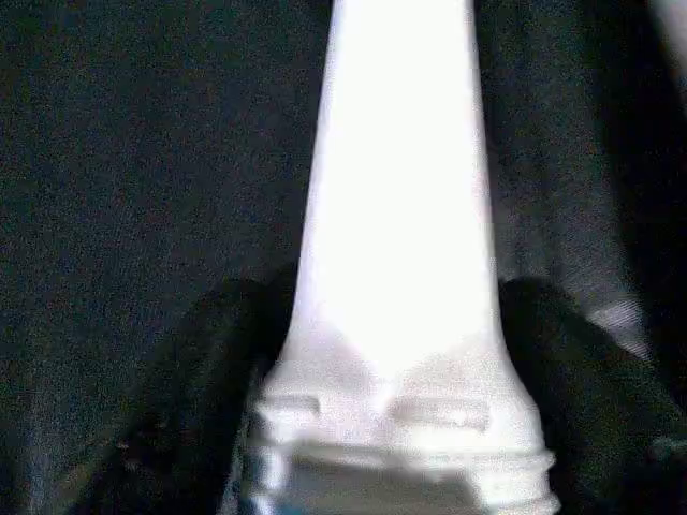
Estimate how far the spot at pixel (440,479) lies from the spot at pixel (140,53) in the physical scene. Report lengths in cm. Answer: I get 15.8 centimeters.
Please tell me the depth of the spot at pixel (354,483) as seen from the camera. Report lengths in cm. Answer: Somewhere near 6.4 centimeters.
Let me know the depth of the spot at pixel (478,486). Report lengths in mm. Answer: The depth is 63 millimeters.
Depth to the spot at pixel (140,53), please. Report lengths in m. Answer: Looks like 0.145 meters.
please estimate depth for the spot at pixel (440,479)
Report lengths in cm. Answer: Maybe 6.3 centimeters.
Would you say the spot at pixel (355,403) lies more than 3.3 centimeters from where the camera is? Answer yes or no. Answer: yes
